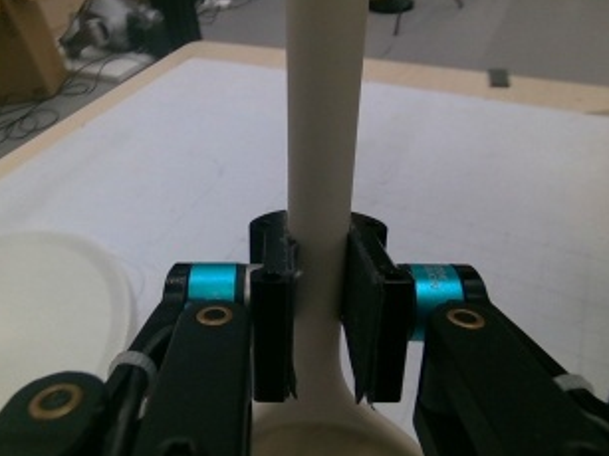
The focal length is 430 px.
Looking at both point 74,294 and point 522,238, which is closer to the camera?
point 74,294

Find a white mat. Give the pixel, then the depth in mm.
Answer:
(487, 177), 354 mm

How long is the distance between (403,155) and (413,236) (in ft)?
0.332

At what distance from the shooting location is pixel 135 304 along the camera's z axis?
0.272m

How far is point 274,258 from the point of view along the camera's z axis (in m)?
0.085

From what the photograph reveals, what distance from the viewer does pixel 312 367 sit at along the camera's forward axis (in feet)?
0.353

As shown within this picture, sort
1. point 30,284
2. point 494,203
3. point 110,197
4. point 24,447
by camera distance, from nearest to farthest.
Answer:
point 24,447 < point 30,284 < point 494,203 < point 110,197

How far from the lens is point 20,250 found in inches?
11.71

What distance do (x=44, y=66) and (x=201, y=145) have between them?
2.026 metres

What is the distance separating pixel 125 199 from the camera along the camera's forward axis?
14.02 inches

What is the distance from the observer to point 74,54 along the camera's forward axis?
2.217 m

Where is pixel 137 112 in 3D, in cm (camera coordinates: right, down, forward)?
(-18.8, -13.1, 47.1)

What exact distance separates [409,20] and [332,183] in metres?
2.657

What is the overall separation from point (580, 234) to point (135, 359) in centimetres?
31.8

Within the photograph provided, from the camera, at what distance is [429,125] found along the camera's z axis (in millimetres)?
416

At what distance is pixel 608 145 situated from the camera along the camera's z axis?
0.379 metres

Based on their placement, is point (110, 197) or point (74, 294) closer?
point (74, 294)

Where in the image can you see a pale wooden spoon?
(324,139)

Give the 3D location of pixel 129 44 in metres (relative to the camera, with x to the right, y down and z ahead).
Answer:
(-0.931, -0.978, 2.219)
